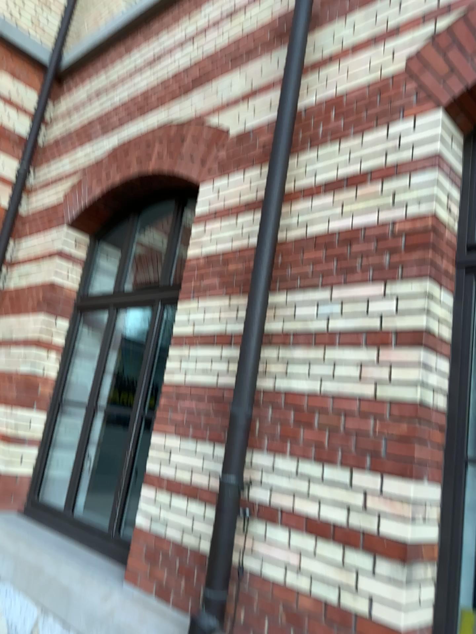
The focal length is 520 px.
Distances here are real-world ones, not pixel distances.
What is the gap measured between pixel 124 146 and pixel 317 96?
2.05 m

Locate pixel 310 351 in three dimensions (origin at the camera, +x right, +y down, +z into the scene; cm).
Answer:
(33, 19, 241)

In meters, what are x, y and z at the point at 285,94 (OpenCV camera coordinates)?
(0.26, -1.19, 2.90)

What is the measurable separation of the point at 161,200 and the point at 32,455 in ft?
7.52

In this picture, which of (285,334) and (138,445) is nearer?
(285,334)

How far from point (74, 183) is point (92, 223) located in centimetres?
54

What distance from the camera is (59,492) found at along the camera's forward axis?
4.29 m

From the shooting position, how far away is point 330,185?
104 inches

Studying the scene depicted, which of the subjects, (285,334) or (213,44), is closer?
(285,334)

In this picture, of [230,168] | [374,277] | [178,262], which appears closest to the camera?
[374,277]

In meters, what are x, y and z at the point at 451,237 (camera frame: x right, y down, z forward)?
(0.86, -0.29, 2.11)

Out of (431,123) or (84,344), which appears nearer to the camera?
(431,123)

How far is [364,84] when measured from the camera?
268 centimetres

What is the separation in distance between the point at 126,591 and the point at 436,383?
2038 millimetres

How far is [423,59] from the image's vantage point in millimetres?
2449

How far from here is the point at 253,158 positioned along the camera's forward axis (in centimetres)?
312

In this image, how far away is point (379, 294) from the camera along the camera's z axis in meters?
2.25

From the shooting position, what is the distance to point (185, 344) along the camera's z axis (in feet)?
9.95

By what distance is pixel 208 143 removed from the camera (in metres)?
3.52

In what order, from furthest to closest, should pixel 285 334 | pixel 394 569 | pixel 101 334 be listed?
pixel 101 334 > pixel 285 334 > pixel 394 569

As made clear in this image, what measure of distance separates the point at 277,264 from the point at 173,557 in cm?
154

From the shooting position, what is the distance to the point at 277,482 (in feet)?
7.53

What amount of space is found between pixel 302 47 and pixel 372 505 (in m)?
2.53
